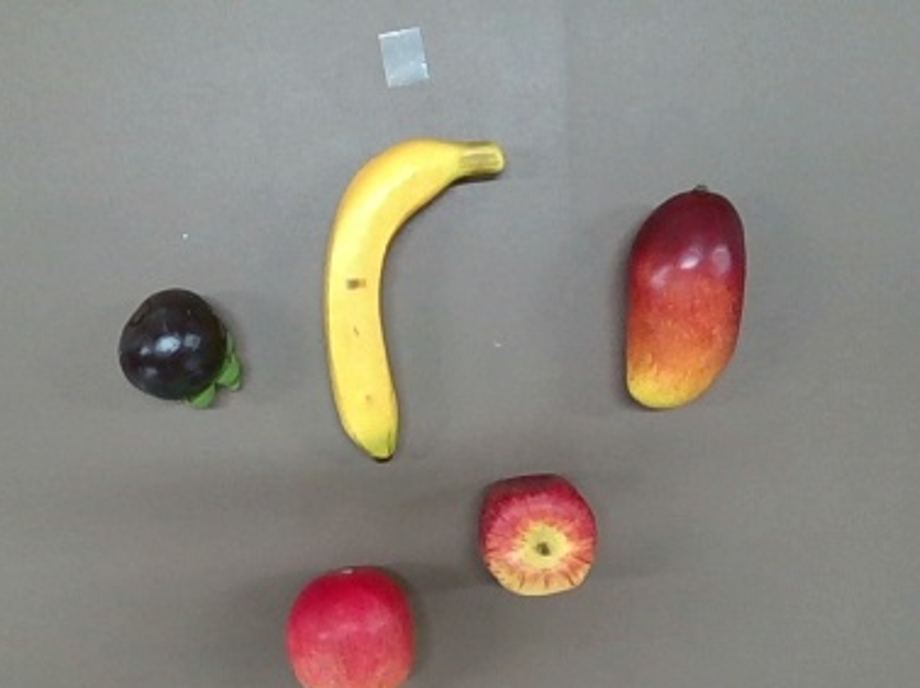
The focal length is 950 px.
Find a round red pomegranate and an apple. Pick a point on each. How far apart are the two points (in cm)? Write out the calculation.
Round red pomegranate: at (352, 620), depth ≈ 53.6 cm
Apple: at (535, 518), depth ≈ 52.3 cm
Offset across the image ≈ 11.8 cm
Depth offset = 53.6 − 52.3 = 1.3 cm
Total distance = √(offset across the image² + depth offset²) = √(11.8² + 1.3²) = 11.9 cm
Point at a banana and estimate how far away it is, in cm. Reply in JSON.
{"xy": [411, 172], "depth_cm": 51.6}
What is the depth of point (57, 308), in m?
0.567
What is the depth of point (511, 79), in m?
0.538
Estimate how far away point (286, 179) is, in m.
0.551
